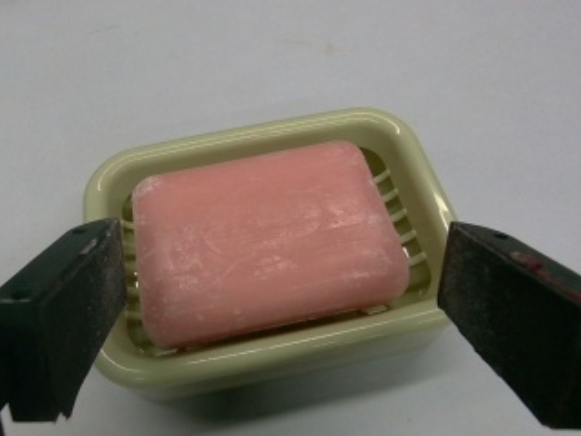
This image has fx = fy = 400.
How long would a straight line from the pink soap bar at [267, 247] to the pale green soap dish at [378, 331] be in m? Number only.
0.040

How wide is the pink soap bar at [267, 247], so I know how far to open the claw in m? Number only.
0.052

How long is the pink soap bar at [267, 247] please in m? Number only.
0.073

